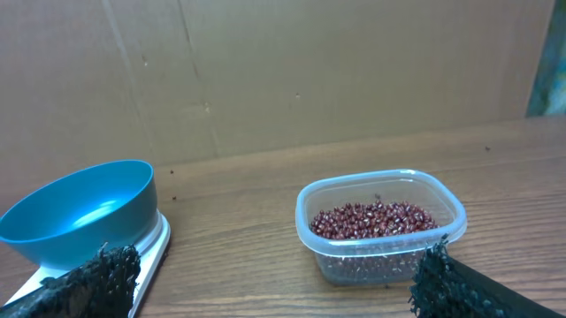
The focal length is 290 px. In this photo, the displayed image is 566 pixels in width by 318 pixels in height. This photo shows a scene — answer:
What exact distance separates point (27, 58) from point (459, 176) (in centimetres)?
81.8

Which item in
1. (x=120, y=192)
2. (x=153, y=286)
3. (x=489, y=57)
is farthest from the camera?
(x=489, y=57)

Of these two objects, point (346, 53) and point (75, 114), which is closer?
point (346, 53)

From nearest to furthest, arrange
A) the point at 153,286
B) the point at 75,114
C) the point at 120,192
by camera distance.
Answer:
1. the point at 153,286
2. the point at 120,192
3. the point at 75,114

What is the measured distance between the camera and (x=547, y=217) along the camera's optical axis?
336 millimetres

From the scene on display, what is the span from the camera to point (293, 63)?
56.3 centimetres

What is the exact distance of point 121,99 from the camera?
597 millimetres

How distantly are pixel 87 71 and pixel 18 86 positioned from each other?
15.4 cm

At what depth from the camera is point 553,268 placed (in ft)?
0.907

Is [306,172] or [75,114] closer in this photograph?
[306,172]

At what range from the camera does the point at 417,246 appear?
244 millimetres

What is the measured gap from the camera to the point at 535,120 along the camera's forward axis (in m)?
0.577

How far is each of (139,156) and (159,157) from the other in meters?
0.047

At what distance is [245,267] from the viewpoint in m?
0.338

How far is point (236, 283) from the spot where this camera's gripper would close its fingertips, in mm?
252

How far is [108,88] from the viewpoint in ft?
1.930

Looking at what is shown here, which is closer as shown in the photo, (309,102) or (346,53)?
(346,53)

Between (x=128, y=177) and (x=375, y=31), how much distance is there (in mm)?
496

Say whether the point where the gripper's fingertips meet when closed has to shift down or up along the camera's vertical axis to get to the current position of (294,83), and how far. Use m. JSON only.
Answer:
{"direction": "up", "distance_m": 0.185}

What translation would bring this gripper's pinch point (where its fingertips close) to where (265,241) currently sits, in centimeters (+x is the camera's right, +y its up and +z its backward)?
(-1.9, -7.5, -27.9)

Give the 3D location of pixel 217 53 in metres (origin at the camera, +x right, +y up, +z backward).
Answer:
(-0.124, 0.203, -0.557)

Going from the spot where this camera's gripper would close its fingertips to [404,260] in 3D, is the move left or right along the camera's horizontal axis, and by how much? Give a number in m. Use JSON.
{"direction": "right", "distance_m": 0.113}

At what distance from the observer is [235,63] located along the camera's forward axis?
0.564m

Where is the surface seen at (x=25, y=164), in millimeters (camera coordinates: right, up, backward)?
(-598, -17, -665)

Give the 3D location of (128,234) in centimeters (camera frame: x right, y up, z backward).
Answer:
(-17.4, -8.8, -32.6)

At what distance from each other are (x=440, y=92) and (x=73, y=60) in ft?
2.430

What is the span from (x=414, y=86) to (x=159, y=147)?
559mm
